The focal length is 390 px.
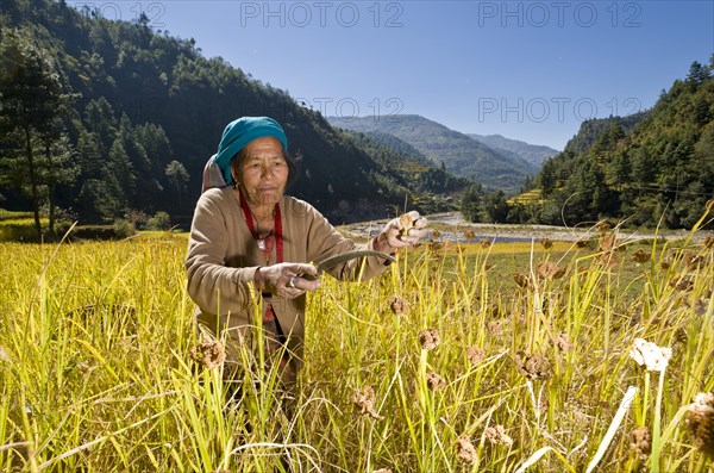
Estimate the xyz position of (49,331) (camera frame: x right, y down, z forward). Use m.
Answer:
(-1.21, 0.37, 1.53)

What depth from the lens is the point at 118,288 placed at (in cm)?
284

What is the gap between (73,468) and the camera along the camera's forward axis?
3.44ft

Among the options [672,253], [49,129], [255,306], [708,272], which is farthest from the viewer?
[49,129]

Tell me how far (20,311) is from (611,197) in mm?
84328

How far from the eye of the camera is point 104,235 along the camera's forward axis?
85.6 feet

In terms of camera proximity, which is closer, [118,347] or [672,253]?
[118,347]

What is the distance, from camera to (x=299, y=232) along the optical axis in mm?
2062

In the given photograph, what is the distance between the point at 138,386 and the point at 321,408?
2.23 feet

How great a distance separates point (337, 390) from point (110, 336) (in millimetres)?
1019

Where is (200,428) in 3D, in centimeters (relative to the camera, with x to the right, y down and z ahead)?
(-38, 46, 94)

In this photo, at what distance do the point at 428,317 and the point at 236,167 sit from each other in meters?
1.18

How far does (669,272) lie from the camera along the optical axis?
1.57 meters

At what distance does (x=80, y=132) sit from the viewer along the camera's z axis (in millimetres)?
76688

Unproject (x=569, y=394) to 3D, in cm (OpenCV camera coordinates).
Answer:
(75, 56, 138)

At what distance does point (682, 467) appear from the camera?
1061mm

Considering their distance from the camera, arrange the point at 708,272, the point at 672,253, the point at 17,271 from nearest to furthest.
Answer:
1. the point at 708,272
2. the point at 672,253
3. the point at 17,271

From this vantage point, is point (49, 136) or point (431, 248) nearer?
point (431, 248)

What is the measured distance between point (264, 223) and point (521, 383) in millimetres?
1344

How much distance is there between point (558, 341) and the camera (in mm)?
1029

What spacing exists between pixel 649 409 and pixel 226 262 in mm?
1708

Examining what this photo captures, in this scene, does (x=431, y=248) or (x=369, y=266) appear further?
(x=431, y=248)

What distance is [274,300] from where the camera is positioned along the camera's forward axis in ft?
5.94
